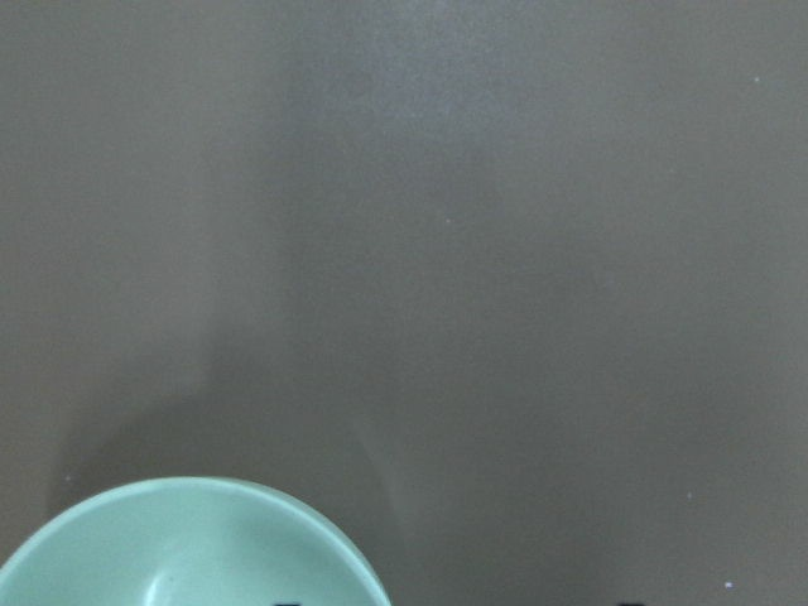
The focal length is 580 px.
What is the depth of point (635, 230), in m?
0.222
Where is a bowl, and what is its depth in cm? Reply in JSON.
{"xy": [167, 542], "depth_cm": 20.4}
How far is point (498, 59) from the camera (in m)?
0.229
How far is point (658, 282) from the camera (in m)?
0.221
